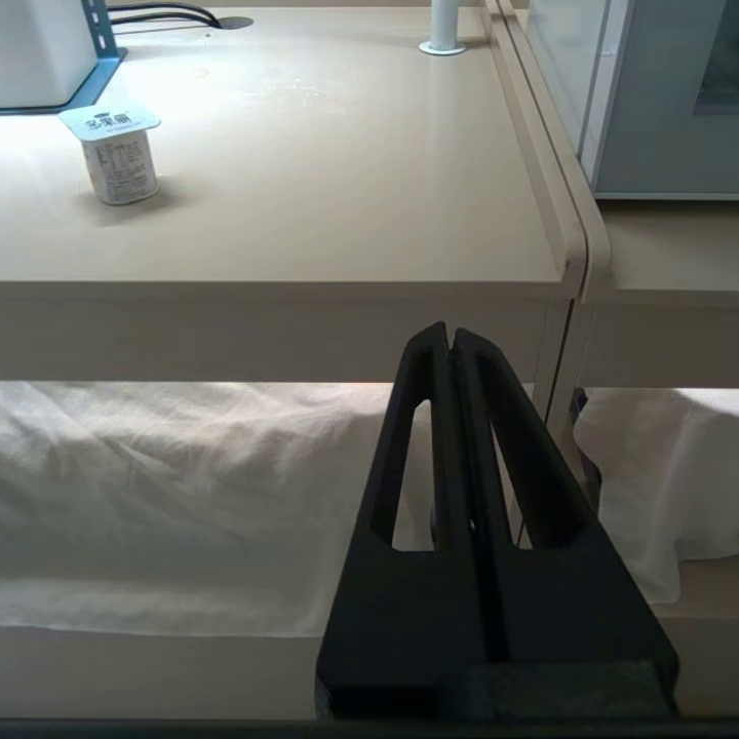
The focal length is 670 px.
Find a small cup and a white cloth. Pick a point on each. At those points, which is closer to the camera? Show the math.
Small cup: pixel (111, 126), depth ≈ 50.2 cm
White cloth: pixel (111, 506), depth ≈ 79.7 cm
Comparison: 50.2 < 79.7
Answer: small cup
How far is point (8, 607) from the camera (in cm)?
81.6
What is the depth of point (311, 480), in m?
0.764
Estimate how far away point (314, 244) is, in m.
0.487
